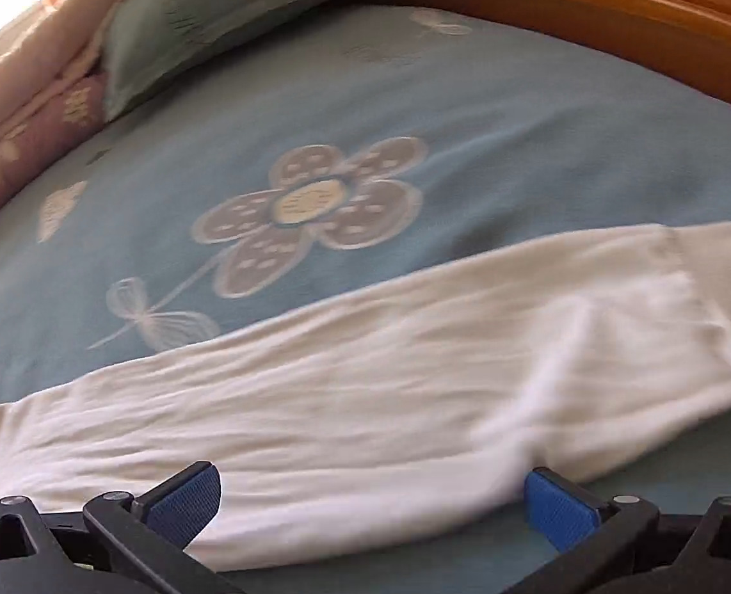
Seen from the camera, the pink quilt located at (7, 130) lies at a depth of 0.613 meters.
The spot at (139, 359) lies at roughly 0.242 meters from the camera.
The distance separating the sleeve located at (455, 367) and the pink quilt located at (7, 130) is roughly 0.846 meters.
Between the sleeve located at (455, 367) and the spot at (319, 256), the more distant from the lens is the spot at (319, 256).
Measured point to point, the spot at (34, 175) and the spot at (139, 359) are 0.635 meters apart.
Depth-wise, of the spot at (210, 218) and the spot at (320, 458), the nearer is the spot at (320, 458).
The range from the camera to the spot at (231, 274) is 0.276 meters.
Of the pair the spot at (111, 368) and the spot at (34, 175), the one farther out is the spot at (34, 175).
